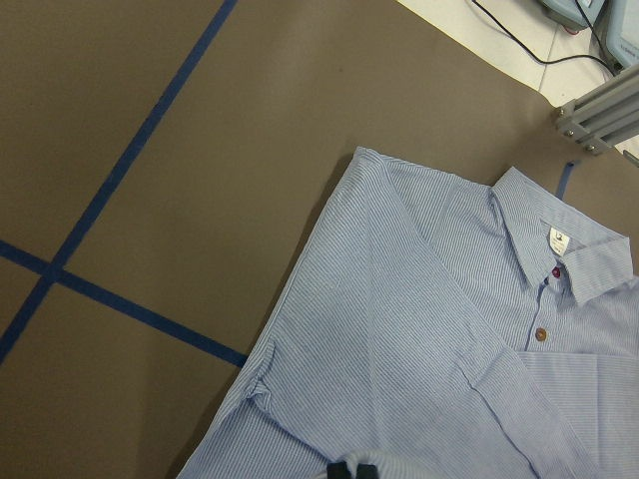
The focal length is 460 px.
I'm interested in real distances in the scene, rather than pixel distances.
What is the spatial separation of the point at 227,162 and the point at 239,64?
0.096 meters

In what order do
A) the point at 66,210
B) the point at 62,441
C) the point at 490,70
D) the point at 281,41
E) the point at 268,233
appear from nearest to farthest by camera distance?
the point at 62,441, the point at 66,210, the point at 268,233, the point at 281,41, the point at 490,70

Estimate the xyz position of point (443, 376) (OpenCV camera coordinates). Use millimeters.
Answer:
(110, 120, 413)

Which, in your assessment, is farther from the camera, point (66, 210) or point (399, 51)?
point (399, 51)

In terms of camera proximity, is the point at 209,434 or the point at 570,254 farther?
the point at 570,254

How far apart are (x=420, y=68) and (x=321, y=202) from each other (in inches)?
7.64

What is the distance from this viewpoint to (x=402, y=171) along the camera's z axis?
17.81 inches

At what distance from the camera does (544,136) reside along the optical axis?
20.69 inches

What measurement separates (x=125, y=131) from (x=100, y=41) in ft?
0.266

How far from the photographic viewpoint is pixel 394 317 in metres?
0.415

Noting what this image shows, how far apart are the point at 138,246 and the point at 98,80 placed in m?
0.141

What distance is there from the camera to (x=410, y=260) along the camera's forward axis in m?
0.433

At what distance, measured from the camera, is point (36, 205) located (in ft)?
1.110

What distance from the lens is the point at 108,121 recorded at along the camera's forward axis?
36.9cm

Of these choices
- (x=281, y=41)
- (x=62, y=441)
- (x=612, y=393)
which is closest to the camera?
(x=62, y=441)

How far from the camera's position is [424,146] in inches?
18.42

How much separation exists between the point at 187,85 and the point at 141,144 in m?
0.068

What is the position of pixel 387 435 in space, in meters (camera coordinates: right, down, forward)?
(0.056, 0.160, 0.383)

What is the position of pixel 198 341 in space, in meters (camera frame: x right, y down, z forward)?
(-0.093, 0.076, 0.355)

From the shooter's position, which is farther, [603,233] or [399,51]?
[603,233]

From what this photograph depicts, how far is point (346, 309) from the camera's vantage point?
400 mm

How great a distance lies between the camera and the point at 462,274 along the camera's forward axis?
17.67 inches

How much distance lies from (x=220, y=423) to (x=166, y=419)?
0.039m
